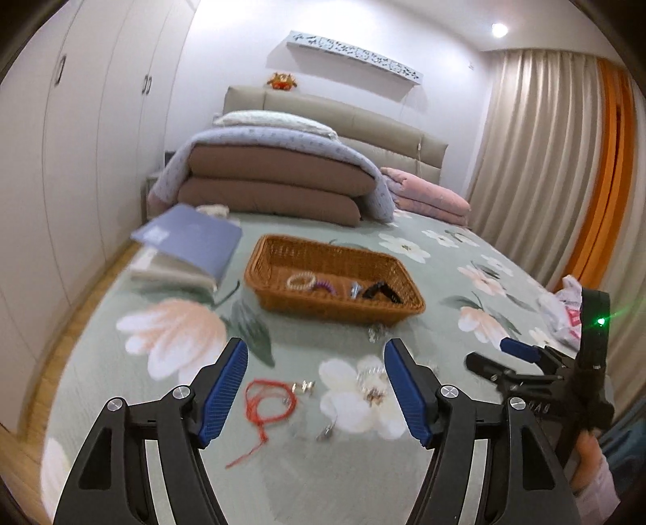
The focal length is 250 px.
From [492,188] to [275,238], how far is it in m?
2.264

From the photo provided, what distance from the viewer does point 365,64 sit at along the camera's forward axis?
149.0 cm

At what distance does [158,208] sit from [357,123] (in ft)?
5.171

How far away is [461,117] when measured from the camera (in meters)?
1.822

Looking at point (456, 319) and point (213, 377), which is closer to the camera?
point (213, 377)

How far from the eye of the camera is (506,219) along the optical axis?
1666 mm

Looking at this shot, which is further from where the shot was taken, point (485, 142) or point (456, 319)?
point (485, 142)

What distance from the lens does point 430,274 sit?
0.663 m

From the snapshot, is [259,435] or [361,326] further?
[361,326]

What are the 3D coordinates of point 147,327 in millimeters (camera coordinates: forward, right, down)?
(289, -242, 73)

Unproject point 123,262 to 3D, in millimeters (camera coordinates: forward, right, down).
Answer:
(1207, -1208, -88)

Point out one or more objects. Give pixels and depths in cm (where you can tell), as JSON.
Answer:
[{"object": "wicker basket", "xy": [283, 307], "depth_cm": 37.9}, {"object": "clear bead bracelet", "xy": [301, 280]}, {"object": "blue book", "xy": [190, 242], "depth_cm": 42.8}, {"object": "red cord", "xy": [267, 404]}]

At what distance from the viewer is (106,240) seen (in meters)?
1.051

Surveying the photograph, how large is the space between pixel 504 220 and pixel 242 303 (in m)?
2.241

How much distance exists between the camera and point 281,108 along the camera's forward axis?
1.489m

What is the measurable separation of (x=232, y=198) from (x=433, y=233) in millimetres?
939

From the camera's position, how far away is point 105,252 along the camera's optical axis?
3.439 feet

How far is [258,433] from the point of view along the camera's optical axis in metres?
0.216
